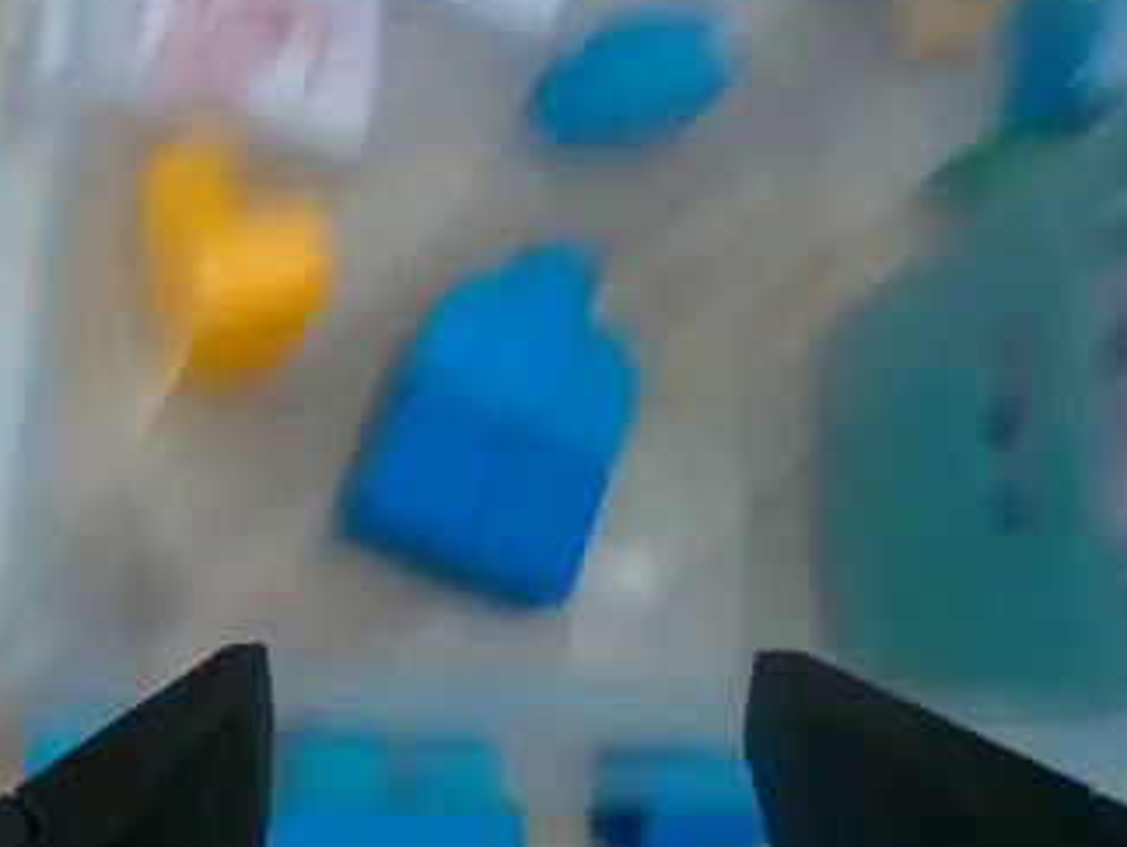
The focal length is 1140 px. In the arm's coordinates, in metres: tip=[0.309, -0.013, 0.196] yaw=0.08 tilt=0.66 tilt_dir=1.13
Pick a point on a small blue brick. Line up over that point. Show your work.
Small blue brick: pixel (621, 92)
Where the gripper would land: (183, 735)
Gap right in the image ≈ 0.120 m
Gap up in the image ≈ 0.194 m
Image right, in the arm's axes = (cos(yaw), sin(yaw)) = (cos(0.08), sin(0.08)) = (0.997, 0.080)
Image up, in the arm's axes = (-sin(yaw), cos(yaw)) = (-0.080, 0.997)
Move = gap right × image right + gap up × image up = 0.120 × (0.997, 0.080) + 0.194 × (-0.080, 0.997) = (0.104, 0.203) m
Goal = tip + move = (0.309, -0.013) + (0.104, 0.203) = (0.413, 0.190) m
Length of the move = √(0.104² + 0.203²) = 0.228 m
Lined up before moving (within 0.02 m)? 0.228 ≥ 0.02, so no
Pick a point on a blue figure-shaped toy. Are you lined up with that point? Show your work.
Blue figure-shaped toy: pixel (505, 407)
Where the gripper would land: (183, 735)
Gap right in the image ≈ 0.076 m
Gap up in the image ≈ 0.087 m
Image right, in the arm's axes = (cos(yaw), sin(yaw)) = (cos(0.08), sin(0.08)) = (0.997, 0.080)
Image up, in the arm's axes = (-sin(yaw), cos(yaw)) = (-0.080, 0.997)
Move = gap right × image right + gap up × image up = 0.076 × (0.997, 0.080) + 0.087 × (-0.080, 0.997) = (0.069, 0.093) m
Goal = tip + move = (0.309, -0.013) + (0.069, 0.093) = (0.378, 0.080) m
Length of the move = √(0.069² + 0.093²) = 0.116 m
Lined up (within 0.02 m)? 0.116 ≥ 0.02, so no
